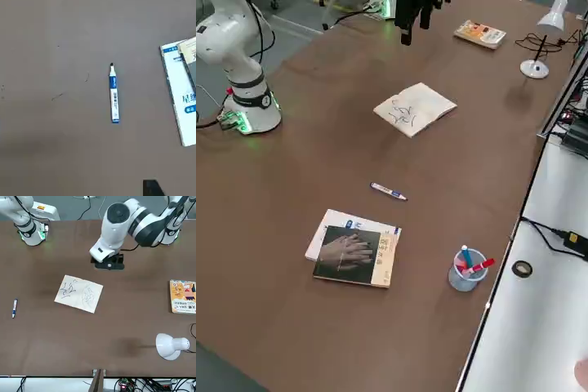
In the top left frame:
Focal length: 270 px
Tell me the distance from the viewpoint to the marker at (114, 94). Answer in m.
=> Somewhere near 0.621 metres.
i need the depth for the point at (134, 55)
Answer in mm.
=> Maybe 625 millimetres.
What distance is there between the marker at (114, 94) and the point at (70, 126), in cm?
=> Close to 12.6 centimetres.
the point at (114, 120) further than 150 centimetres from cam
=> no
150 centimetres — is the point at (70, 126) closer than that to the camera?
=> yes
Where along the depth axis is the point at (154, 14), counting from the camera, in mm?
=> 619 millimetres.
